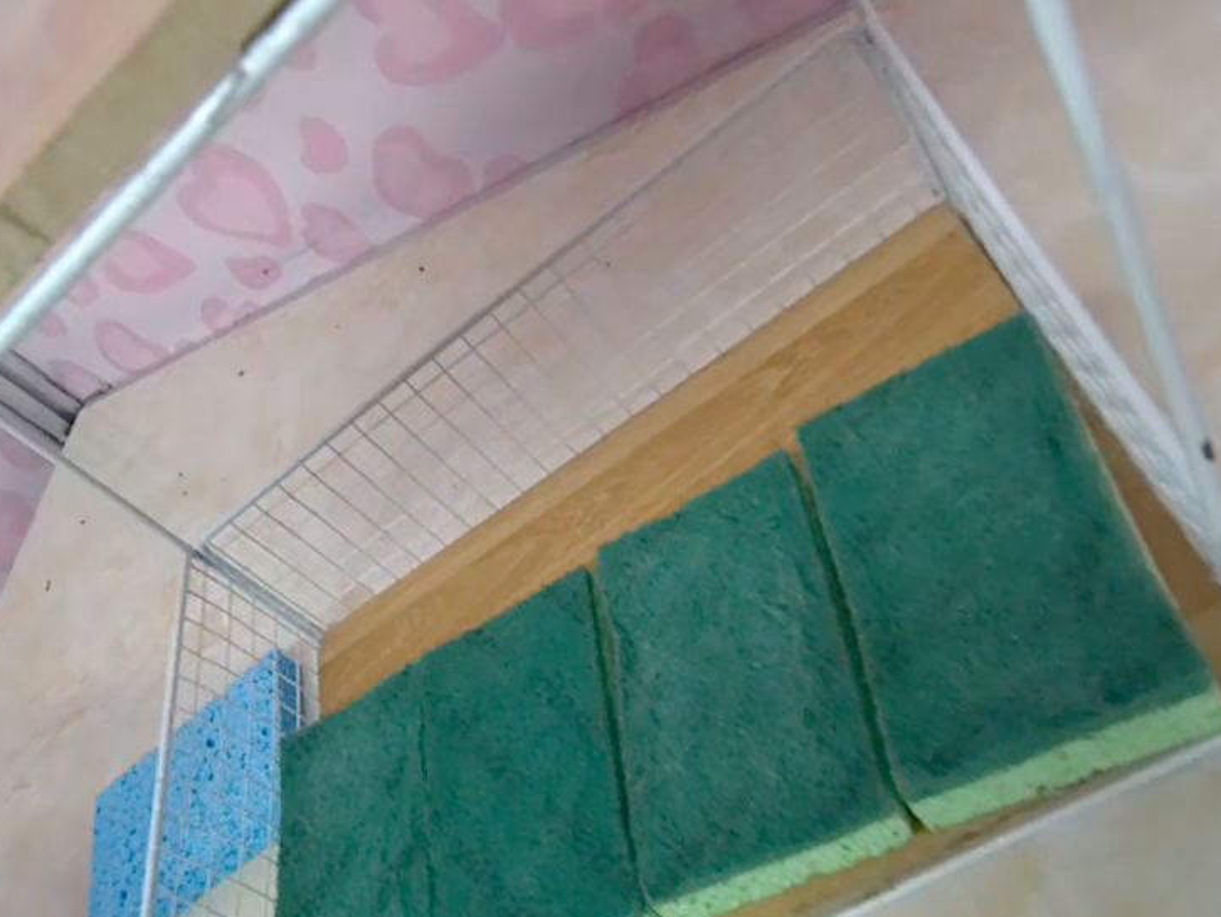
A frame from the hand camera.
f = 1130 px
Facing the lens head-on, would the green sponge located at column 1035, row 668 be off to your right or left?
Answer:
Left
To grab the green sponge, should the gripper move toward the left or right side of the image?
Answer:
Right
